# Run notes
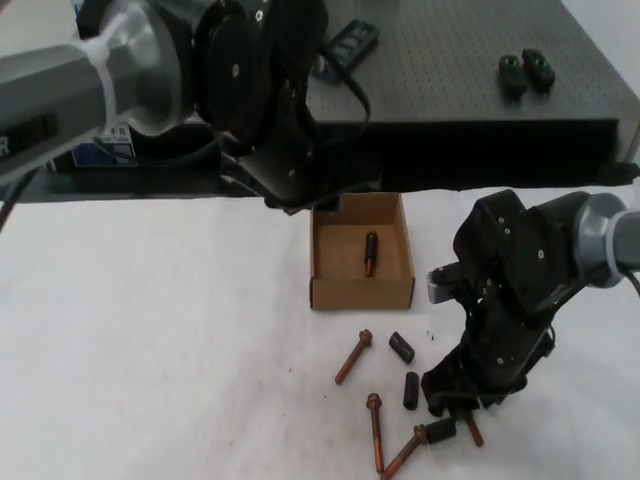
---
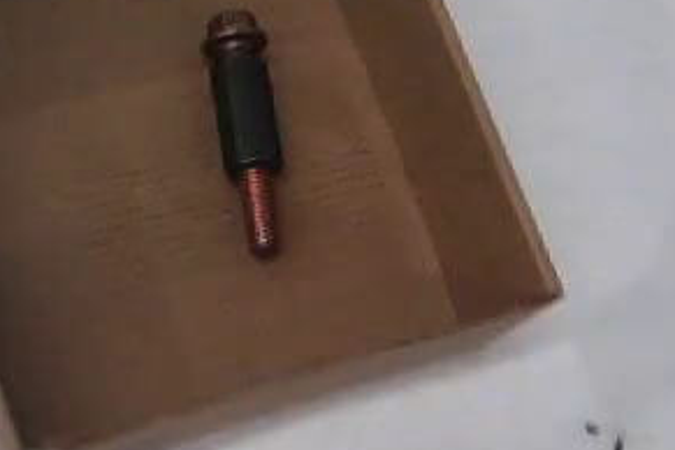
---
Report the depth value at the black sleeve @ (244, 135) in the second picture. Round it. 0.33 meters
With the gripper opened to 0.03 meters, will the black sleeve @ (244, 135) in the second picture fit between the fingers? yep
